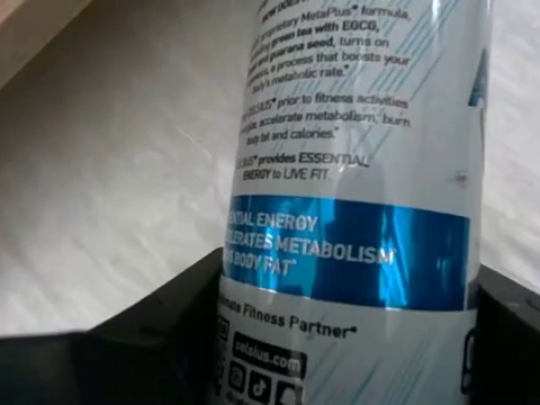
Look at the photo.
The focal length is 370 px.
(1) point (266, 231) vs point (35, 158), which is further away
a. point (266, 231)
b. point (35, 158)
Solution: b. point (35, 158)
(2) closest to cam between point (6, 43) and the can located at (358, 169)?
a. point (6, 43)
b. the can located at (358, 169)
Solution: b. the can located at (358, 169)
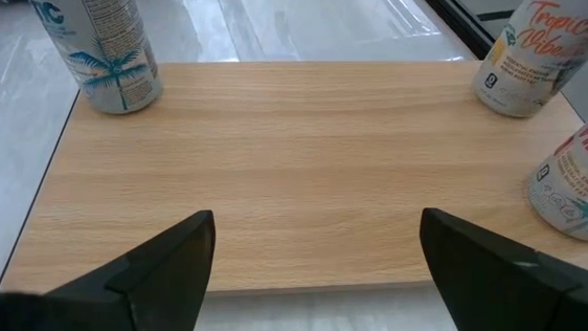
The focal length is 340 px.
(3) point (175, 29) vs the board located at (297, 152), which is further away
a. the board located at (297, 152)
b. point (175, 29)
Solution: b. point (175, 29)
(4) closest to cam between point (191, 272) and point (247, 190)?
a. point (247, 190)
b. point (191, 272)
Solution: b. point (191, 272)
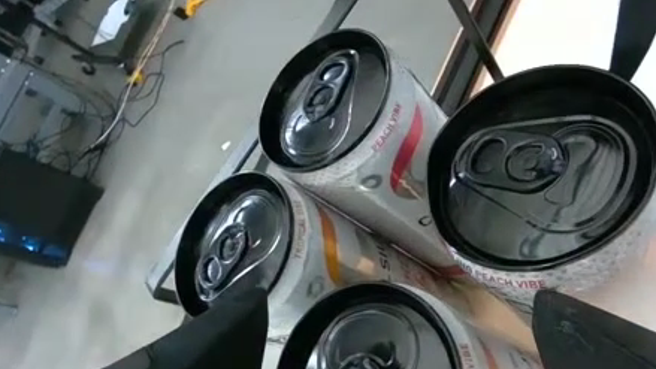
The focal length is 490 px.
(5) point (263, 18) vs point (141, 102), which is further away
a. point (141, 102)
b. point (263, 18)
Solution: a. point (141, 102)
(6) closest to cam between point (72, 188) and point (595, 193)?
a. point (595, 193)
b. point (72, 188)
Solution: a. point (595, 193)
